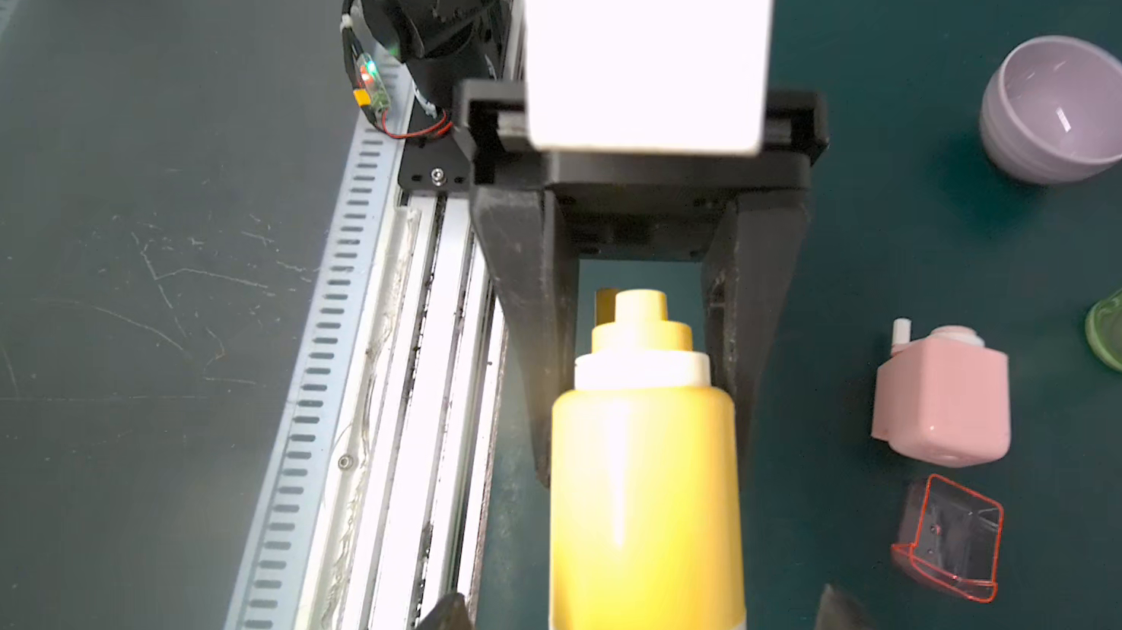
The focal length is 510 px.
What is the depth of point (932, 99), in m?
0.488
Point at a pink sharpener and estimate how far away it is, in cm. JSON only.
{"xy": [942, 397], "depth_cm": 31.7}
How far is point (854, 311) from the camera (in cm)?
41.4
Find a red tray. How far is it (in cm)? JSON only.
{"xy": [948, 539], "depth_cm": 36.0}
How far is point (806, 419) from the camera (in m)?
0.385
